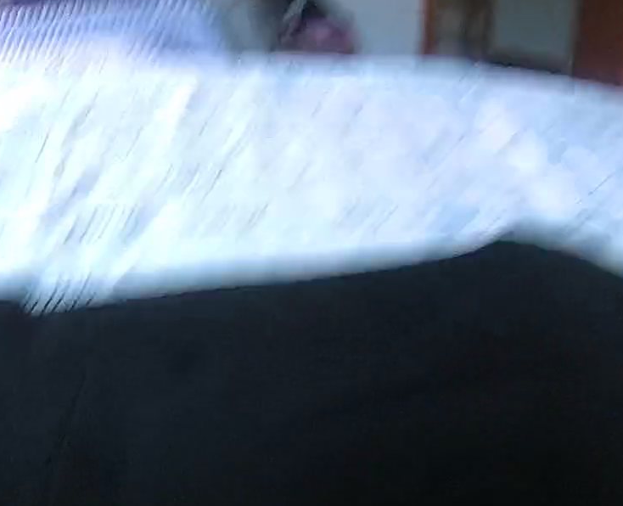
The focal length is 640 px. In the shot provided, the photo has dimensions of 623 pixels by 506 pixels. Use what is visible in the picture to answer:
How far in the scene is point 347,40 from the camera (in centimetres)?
232.1

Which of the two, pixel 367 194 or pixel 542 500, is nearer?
pixel 542 500

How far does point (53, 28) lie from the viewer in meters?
0.996

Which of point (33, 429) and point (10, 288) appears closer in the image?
point (33, 429)

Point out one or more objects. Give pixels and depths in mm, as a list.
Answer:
- dark navy cloth pants (265, 407): 180 mm

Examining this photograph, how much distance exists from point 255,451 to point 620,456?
0.383 feet

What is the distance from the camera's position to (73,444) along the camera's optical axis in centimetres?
15.6

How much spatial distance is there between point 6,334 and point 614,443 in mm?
201

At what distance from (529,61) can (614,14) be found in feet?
6.133

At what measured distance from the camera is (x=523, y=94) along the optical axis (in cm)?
60.7

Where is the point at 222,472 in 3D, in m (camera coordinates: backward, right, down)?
(-0.157, -0.022, 0.057)

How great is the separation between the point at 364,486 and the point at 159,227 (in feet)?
0.544

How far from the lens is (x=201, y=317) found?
21.1 cm

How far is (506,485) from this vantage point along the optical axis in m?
0.164

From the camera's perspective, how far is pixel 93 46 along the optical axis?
929mm

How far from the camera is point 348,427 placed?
7.00 inches

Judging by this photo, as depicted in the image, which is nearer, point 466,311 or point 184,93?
point 466,311

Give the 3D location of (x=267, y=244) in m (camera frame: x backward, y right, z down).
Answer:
(-0.275, -0.019, -0.003)
